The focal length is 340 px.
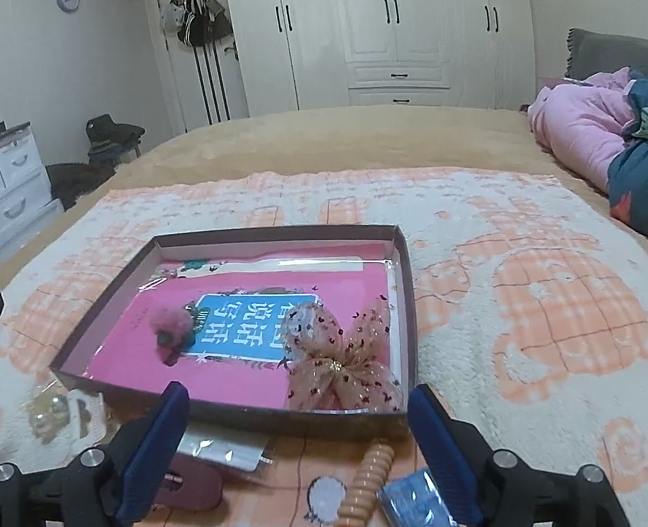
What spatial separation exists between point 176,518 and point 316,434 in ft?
0.352

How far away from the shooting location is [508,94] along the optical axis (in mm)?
2237

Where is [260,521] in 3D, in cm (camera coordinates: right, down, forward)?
(-3.5, 14.8, 15.4)

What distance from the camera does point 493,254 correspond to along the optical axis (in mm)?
361

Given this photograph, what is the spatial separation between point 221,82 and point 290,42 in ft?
3.125

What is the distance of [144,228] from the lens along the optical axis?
20.64 inches

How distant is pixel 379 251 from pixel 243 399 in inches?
8.49

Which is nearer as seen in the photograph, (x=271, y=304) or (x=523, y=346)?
(x=523, y=346)

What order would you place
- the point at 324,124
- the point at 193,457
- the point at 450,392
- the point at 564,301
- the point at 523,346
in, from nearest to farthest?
1. the point at 193,457
2. the point at 450,392
3. the point at 523,346
4. the point at 564,301
5. the point at 324,124

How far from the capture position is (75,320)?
324 mm

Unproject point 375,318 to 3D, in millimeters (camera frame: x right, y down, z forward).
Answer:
(39, 41, 256)

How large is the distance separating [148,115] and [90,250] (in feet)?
9.372

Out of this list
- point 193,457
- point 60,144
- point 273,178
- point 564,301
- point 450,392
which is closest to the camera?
point 193,457

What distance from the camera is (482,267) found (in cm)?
34.2

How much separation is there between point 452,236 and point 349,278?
0.488 feet

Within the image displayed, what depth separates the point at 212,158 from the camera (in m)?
0.895

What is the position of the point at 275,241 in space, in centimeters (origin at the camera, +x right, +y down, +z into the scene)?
(-5.5, -2.6, 39.0)

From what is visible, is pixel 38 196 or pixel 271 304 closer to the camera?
pixel 271 304

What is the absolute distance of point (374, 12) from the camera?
6.639 ft

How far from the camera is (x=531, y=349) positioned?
0.801 ft

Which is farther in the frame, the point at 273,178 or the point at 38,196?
the point at 38,196

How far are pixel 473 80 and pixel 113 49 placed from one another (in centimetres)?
289.6

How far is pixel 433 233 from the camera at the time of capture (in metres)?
0.406
